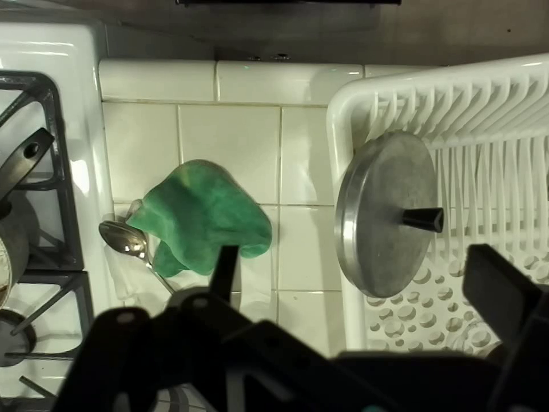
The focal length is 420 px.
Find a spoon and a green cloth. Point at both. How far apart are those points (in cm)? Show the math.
Spoon: at (124, 237), depth ≈ 48.3 cm
Green cloth: at (205, 214), depth ≈ 47.4 cm
Gap in the image plane ≈ 9.8 cm
Depth gap = 48.3 - 47.4 = 0.9 cm
Straight-line distance = √(gap in the image plane² + depth gap²) = √(9.8² + 0.9²) = 9.8 cm
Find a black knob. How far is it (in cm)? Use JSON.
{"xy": [425, 219], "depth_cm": 36.6}
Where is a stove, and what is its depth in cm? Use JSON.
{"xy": [79, 46], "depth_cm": 43.2}
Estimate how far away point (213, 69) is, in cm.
44.0
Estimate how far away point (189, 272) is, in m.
0.50
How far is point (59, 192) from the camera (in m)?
0.49
